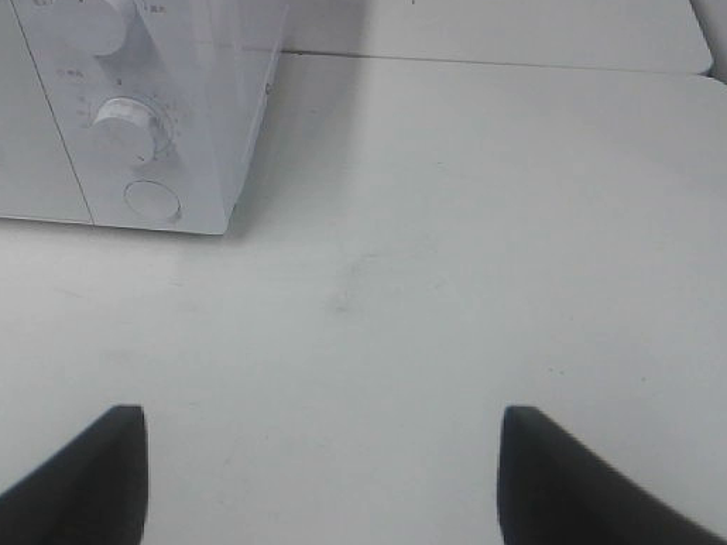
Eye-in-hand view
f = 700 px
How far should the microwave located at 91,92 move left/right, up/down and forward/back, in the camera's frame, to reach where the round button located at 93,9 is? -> 1 inch right, then 1 inch up, then 2 inches back
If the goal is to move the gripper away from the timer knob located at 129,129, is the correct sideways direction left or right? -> Right
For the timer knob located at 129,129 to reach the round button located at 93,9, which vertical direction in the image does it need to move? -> Up
